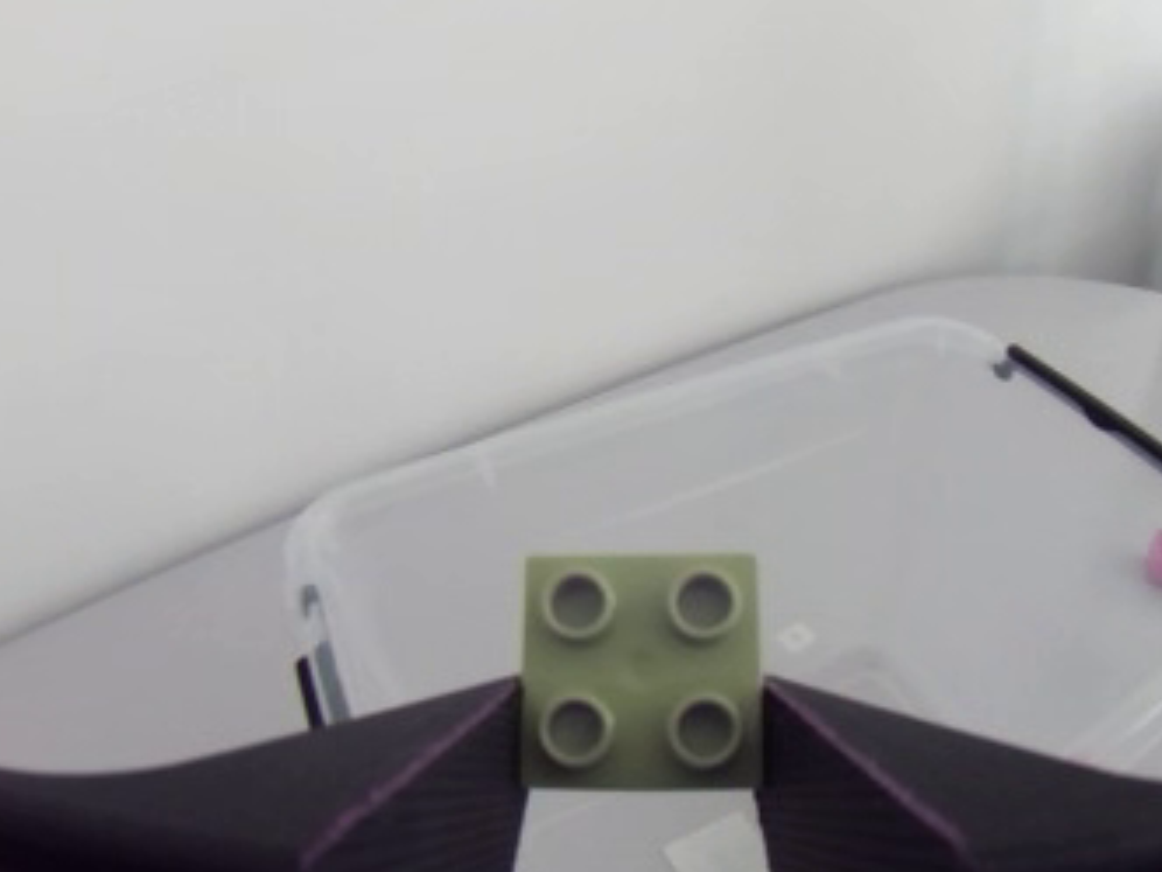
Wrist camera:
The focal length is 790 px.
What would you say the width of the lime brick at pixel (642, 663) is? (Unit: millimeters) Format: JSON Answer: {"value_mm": 30}
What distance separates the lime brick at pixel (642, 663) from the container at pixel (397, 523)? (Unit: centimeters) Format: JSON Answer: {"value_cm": 16.7}
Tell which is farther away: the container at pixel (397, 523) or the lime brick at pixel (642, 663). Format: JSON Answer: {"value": "container"}
